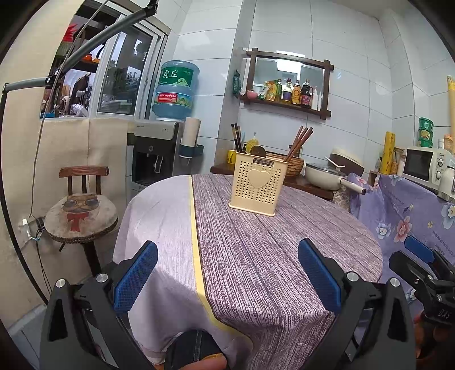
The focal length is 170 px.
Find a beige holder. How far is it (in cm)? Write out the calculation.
Location: (258, 176)
Edge pixels: (233, 178), (281, 188)
Span in the image = √((281 - 233)² + (188 - 178)²) = 49 px
Actual span ≈ 12.9 cm
Depth = focal length · actual span / span in the image = 170 · 12.9 / 49 = 44.8 cm
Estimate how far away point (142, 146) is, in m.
0.949
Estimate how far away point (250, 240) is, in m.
0.338
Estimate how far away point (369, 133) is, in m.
1.098
